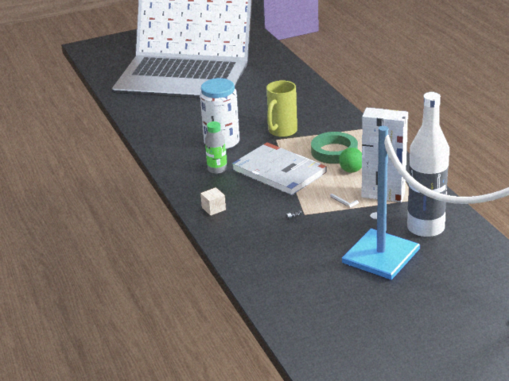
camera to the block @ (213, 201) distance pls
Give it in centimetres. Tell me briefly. Approximately 219 cm.
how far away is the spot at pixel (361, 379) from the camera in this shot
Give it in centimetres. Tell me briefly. 175 cm, roughly.
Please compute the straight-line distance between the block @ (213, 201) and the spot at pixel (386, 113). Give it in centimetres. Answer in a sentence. The distance is about 41 cm.
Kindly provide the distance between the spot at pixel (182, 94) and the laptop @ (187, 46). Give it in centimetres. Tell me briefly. roughly 23 cm
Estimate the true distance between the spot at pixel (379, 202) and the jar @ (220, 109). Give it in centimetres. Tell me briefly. ~55 cm
